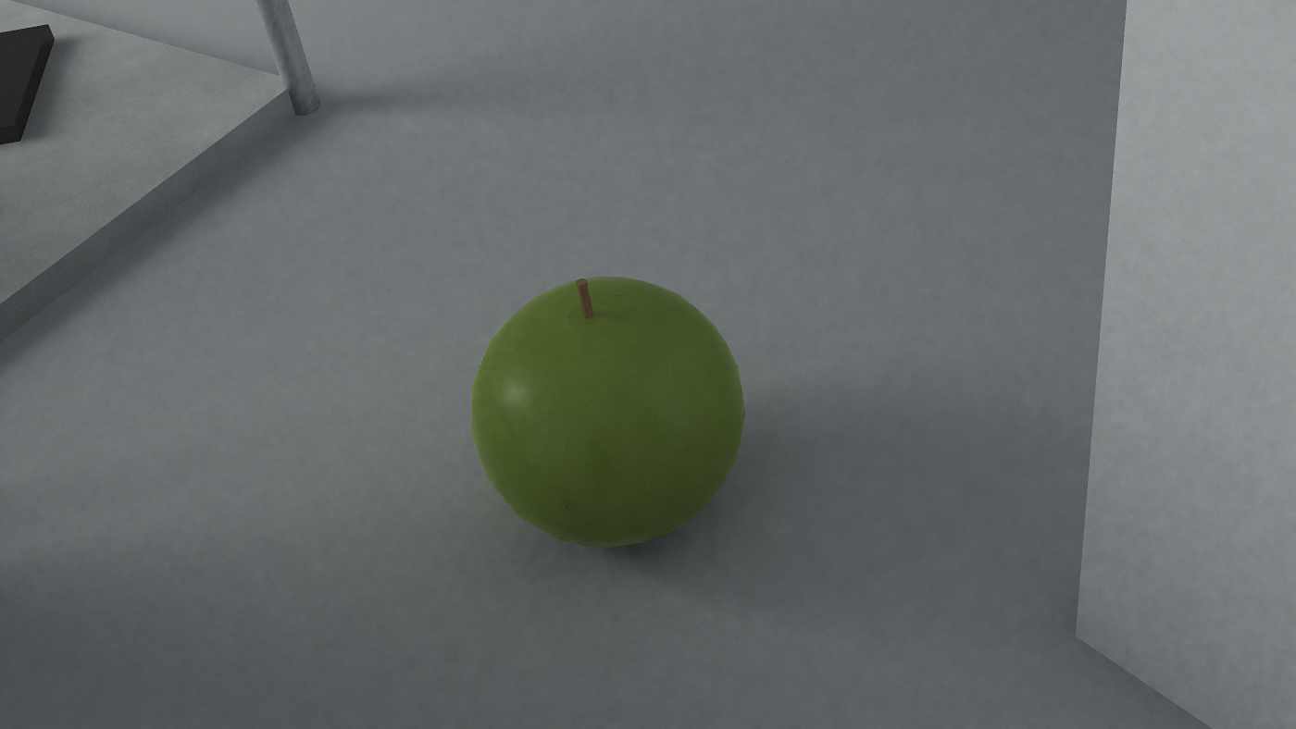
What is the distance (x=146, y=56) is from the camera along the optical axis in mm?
596

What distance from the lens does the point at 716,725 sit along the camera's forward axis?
35.3 cm

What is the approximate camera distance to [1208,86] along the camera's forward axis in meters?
0.247

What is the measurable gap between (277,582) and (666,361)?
0.398 feet

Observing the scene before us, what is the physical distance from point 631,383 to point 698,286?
11.7 centimetres

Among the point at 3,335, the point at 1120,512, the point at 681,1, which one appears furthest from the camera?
the point at 681,1

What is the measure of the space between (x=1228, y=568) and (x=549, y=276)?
23.7cm

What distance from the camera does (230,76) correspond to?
0.576m

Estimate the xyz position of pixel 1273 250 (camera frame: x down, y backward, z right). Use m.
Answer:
(-0.018, -0.254, 0.101)

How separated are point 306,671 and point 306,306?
0.468 feet

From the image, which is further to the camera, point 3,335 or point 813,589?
point 3,335

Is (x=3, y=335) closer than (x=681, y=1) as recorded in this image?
Yes

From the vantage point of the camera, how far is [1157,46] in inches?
9.88

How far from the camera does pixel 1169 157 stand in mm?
261

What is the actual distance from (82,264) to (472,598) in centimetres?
20.6

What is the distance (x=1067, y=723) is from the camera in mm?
342

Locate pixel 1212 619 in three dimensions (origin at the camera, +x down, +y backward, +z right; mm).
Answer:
(51, -317, 113)

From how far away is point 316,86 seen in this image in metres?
0.585

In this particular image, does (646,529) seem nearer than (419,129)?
Yes

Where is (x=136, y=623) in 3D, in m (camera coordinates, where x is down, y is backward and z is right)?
(0.066, -0.398, -0.129)

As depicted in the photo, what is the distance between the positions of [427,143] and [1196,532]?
321 millimetres

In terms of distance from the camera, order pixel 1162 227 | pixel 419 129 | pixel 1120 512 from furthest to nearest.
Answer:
1. pixel 419 129
2. pixel 1120 512
3. pixel 1162 227

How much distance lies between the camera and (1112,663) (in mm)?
352
